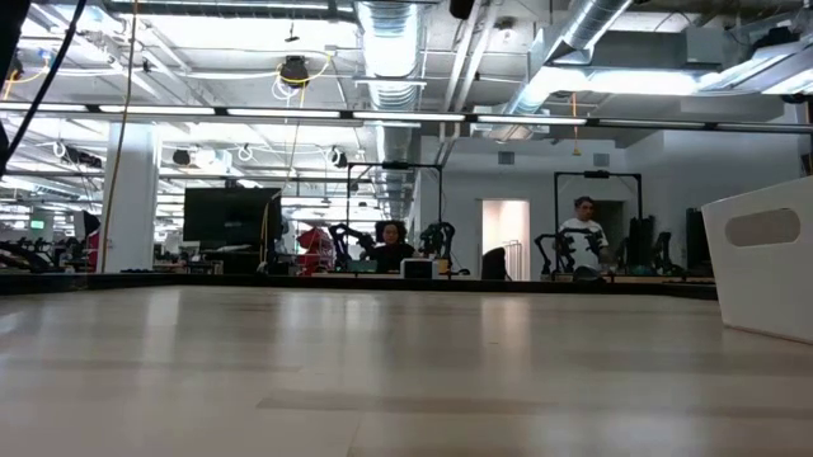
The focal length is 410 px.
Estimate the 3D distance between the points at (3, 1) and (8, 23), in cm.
1.8
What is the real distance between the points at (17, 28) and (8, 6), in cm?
1.8
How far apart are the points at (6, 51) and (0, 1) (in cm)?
4.2
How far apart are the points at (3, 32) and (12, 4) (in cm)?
2.8
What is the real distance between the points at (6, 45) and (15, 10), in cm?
3.4
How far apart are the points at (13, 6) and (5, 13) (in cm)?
1.0
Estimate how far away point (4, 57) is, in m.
0.391
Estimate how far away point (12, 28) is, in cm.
39.1
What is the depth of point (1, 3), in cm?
37.9
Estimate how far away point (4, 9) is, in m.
0.382
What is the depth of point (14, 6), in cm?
38.9
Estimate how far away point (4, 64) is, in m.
0.392
